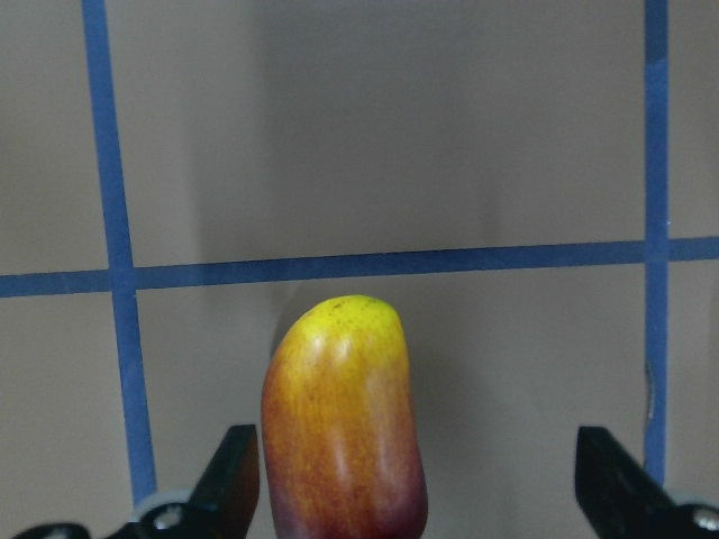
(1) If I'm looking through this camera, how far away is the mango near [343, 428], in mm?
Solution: Estimated at 176 mm.
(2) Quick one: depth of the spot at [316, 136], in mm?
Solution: I'd say 222 mm.
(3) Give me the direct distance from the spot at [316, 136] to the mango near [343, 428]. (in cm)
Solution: Roughly 12.0 cm in a straight line.
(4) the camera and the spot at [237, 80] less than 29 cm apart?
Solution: Yes.
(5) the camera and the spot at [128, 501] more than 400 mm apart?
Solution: No.
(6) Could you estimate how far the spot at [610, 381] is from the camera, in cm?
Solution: I'd say 23.6 cm.
